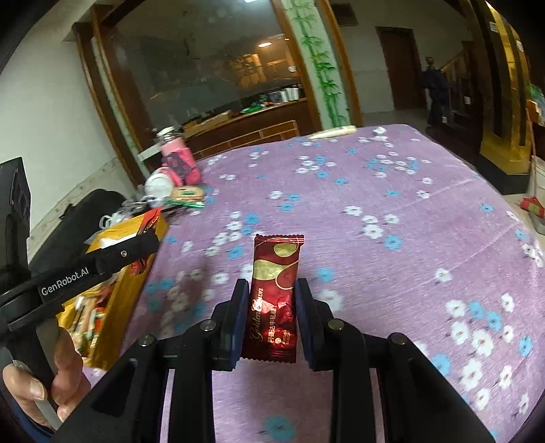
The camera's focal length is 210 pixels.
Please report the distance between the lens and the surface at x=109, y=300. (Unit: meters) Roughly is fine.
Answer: 0.23 m
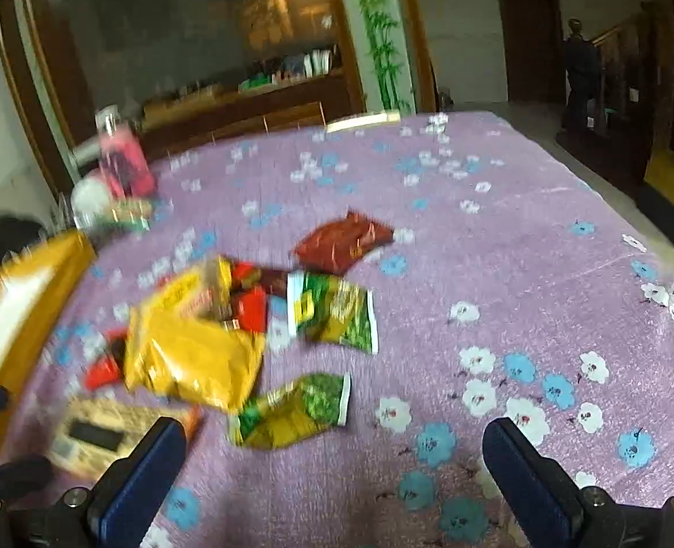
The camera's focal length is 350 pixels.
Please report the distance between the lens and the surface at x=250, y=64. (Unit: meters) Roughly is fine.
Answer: 1.20 m
